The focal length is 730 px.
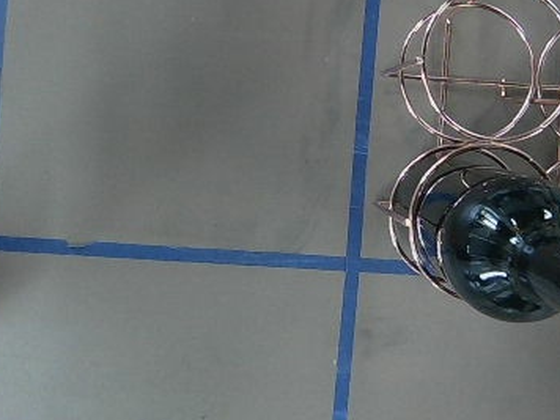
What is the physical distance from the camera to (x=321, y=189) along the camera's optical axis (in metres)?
0.496

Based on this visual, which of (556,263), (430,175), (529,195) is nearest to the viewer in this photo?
(556,263)

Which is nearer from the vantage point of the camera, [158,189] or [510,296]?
[510,296]

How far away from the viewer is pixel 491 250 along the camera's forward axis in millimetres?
328

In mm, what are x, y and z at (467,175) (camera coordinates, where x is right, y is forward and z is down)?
(102, 392, -19)

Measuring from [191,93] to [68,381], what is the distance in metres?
0.207

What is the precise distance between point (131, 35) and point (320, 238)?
184mm

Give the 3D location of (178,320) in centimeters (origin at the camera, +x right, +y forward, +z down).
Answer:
(-6.7, 50.0, 7.3)

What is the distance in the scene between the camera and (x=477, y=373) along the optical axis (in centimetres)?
51.2

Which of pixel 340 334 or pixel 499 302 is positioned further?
pixel 340 334

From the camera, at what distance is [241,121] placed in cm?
48.9

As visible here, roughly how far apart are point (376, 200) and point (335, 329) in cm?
9.3

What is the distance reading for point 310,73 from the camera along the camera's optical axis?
0.488 metres

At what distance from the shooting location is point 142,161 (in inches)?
19.26

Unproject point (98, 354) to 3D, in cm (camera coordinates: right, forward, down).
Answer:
(-12.0, 50.0, 9.6)

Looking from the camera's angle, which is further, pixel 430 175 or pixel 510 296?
pixel 430 175

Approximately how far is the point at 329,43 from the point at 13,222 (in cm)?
23.9

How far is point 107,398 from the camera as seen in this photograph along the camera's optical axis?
50.3 cm

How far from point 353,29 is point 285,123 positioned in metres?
0.079

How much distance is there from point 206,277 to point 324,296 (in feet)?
0.265

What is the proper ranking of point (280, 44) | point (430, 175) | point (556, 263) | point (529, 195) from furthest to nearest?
point (280, 44)
point (430, 175)
point (529, 195)
point (556, 263)

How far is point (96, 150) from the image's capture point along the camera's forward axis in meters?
0.487

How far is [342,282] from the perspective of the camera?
502mm
